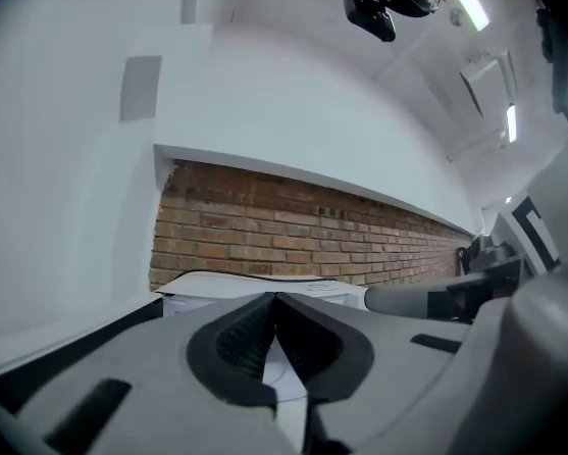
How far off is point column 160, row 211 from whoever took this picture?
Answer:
50.5 cm.
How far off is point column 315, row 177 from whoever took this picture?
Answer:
64.8 cm.
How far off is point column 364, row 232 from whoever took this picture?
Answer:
86.5 cm.
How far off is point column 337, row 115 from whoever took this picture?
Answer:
73.6 cm.
